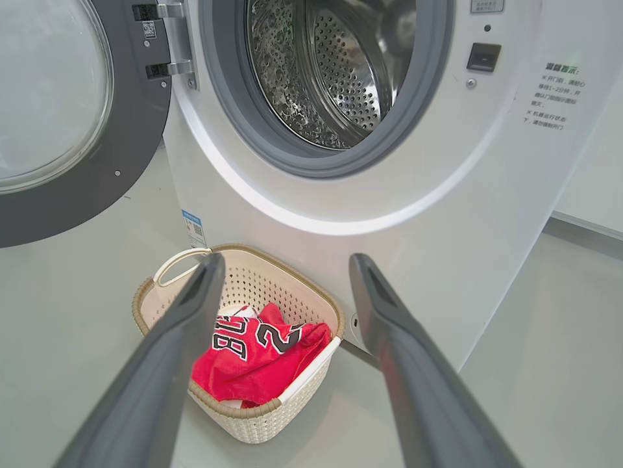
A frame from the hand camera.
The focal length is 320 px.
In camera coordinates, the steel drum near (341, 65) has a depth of 44 centimetres.
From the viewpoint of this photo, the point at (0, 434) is 40 centimetres away.
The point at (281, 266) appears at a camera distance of 53 centimetres.
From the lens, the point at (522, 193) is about 31 centimetres away.
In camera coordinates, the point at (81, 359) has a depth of 51 centimetres.
